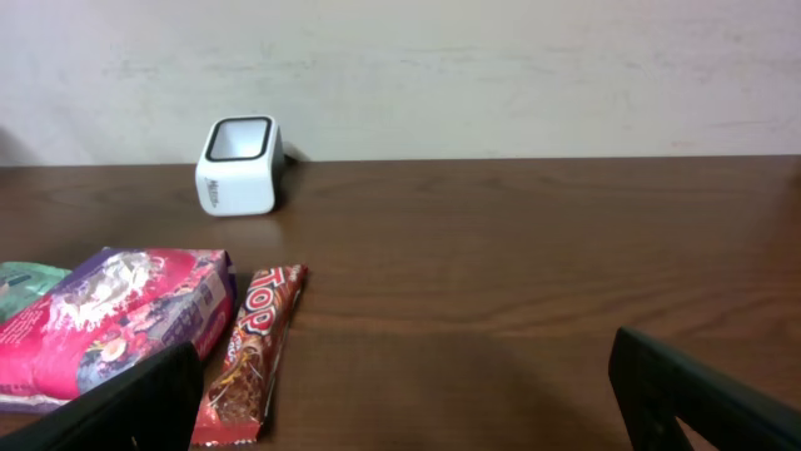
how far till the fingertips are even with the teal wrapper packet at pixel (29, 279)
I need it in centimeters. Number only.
20.7
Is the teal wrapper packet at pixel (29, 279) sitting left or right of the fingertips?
left
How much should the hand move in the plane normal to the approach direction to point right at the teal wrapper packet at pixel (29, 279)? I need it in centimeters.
left: 30.3, down: 10.8
